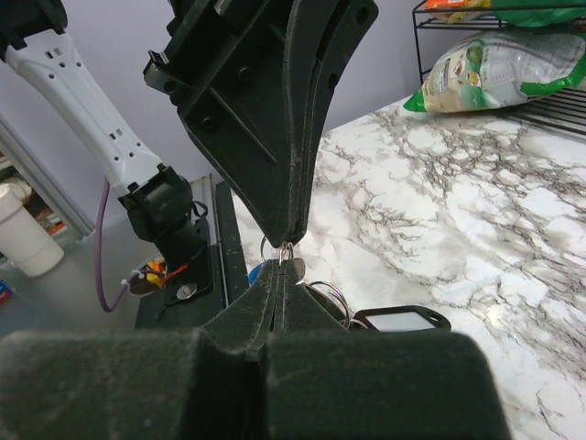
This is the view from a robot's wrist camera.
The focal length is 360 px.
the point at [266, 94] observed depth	16.3 cm
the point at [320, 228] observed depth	51.5 cm
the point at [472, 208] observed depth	44.3 cm
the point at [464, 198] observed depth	46.4 cm
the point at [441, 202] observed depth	47.2 cm
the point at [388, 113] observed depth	75.6 cm
